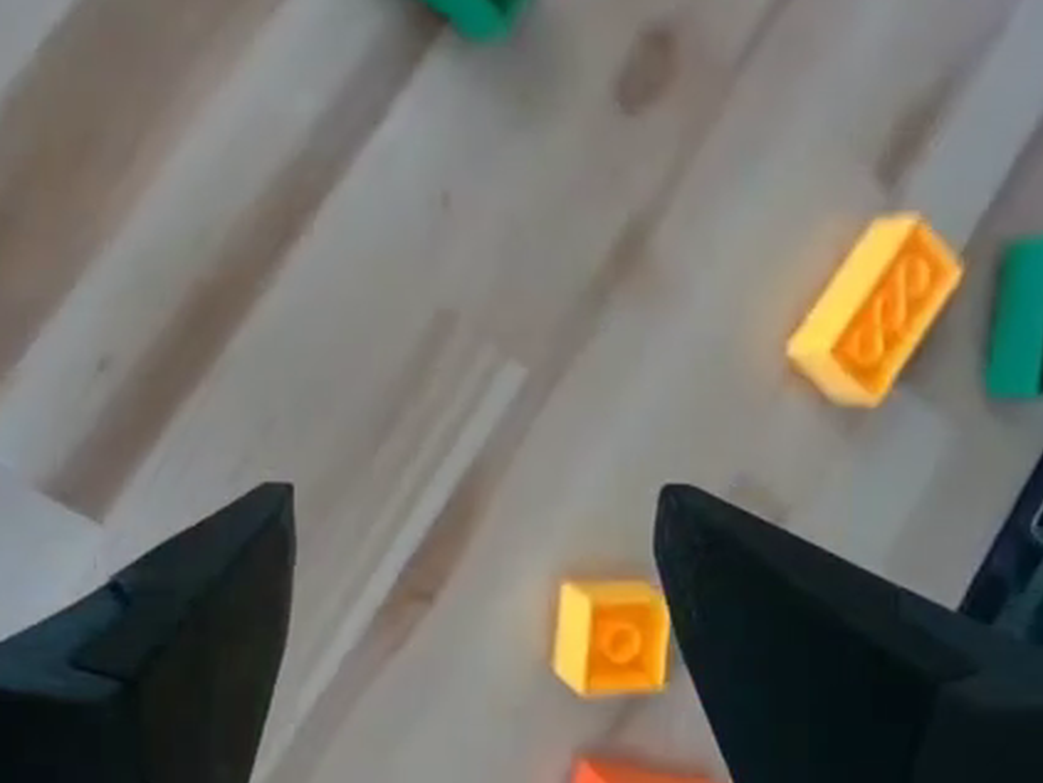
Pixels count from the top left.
- In pixel coordinates with the origin at the top-left and y increasing downward, which has the smaller y value: the small orange block at (861, 332) or the yellow block at (614, 616)?
= the small orange block
- If this photo were mirrored by mistake, on which side of the yellow block at (614, 616) would the small orange block at (861, 332) appear, right or left?
= left
- If the photo were flipped upside down, which of the small orange block at (861, 332) or the yellow block at (614, 616) would end up nearer the bottom edge?
= the small orange block
- Which side of the yellow block at (614, 616), left or right from the camera's view, can a gripper come in from sideways with no risk of bumping the small orange block at (861, 332)?
= left
